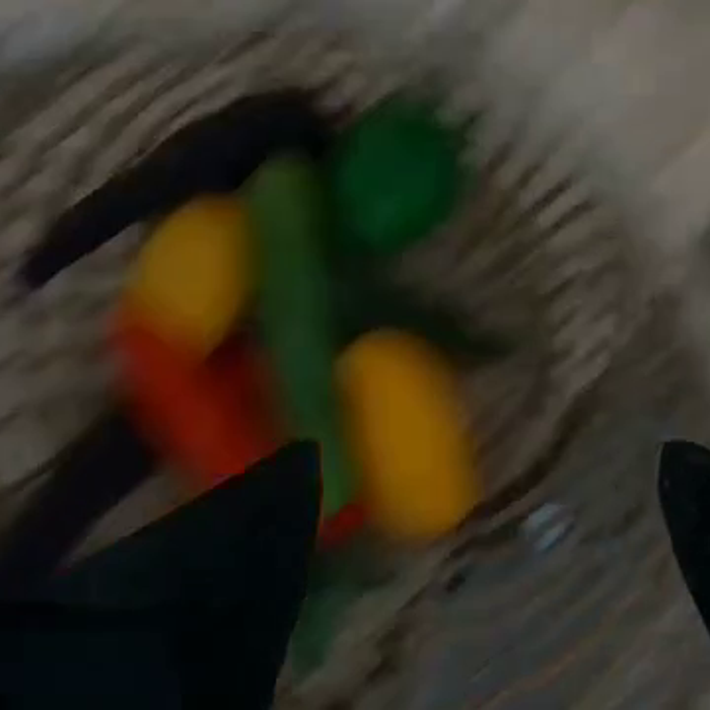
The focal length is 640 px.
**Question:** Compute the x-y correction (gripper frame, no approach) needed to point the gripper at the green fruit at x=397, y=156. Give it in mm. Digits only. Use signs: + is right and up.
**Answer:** -30, 43

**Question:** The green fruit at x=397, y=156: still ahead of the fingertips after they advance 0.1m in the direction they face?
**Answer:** yes

